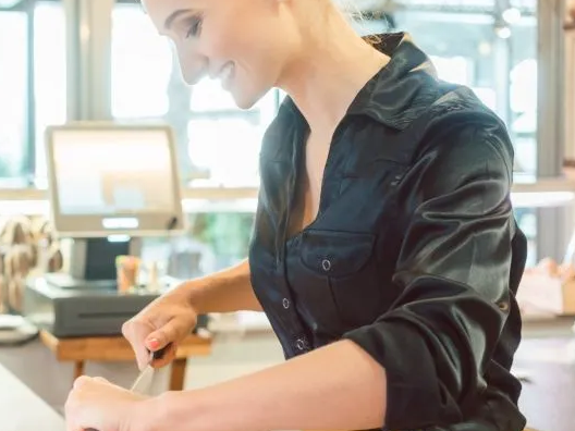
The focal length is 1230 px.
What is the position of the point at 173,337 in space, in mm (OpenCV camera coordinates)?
(-151, 163, 1630)

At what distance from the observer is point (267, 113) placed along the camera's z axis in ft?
28.5

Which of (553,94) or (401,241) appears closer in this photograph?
(401,241)

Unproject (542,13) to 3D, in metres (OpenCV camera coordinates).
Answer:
(1.09, -0.87, 5.50)

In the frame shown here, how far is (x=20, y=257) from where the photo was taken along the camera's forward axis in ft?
14.0

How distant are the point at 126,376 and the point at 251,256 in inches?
107

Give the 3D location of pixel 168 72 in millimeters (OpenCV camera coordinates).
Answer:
(-884, -1062, 9154)

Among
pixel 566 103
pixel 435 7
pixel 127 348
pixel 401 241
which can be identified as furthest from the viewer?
pixel 435 7

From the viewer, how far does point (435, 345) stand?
3.76 ft

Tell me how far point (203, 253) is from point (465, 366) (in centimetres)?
359

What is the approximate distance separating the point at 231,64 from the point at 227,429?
1.54ft

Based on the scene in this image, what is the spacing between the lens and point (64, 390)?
397 cm

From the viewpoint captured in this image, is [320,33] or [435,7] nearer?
[320,33]

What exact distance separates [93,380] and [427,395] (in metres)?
0.35

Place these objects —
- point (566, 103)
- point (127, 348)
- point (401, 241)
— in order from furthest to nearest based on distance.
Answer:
point (566, 103), point (127, 348), point (401, 241)

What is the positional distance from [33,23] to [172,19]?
7876 millimetres

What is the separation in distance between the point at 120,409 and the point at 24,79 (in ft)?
26.7

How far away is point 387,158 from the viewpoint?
1.37 m

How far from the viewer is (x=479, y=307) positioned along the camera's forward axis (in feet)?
3.93

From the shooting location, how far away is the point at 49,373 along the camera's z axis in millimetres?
3944

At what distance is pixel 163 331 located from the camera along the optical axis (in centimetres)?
161

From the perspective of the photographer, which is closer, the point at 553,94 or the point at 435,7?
the point at 553,94

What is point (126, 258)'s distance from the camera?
3.92 metres
